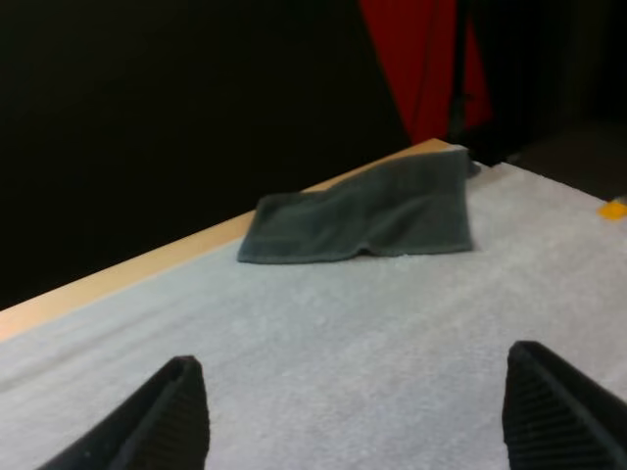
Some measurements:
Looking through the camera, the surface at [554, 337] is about 54.8 cm away.
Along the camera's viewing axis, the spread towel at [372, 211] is 75.9 cm out.
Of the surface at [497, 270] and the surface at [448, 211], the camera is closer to the surface at [497, 270].
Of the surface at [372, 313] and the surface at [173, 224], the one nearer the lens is the surface at [372, 313].
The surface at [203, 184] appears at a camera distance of 110.3 cm.
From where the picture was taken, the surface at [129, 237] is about 108.3 cm away.
